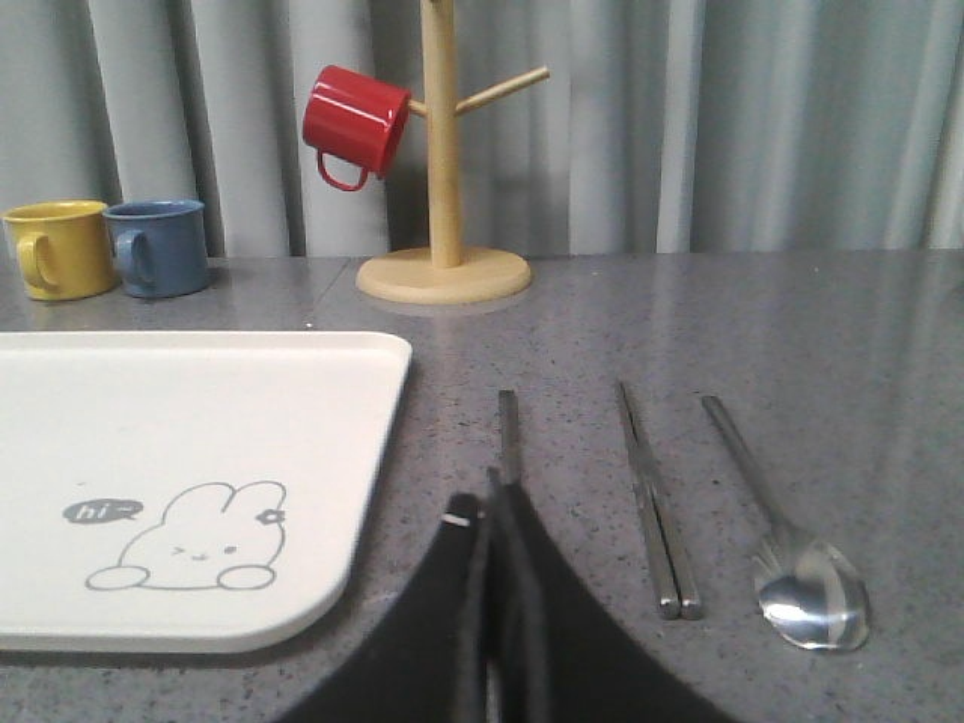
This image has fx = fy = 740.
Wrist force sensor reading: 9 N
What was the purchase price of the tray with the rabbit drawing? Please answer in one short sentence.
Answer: The price of the tray cannot be determined from the photo.
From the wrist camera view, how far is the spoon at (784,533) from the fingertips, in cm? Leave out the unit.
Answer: 21
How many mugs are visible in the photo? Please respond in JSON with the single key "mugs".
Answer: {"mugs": 3}
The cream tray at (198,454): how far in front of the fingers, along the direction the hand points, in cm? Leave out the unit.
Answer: 21
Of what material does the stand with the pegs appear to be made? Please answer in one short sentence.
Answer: The stand appears to be made of wood.
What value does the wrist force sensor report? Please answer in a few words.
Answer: 9 N
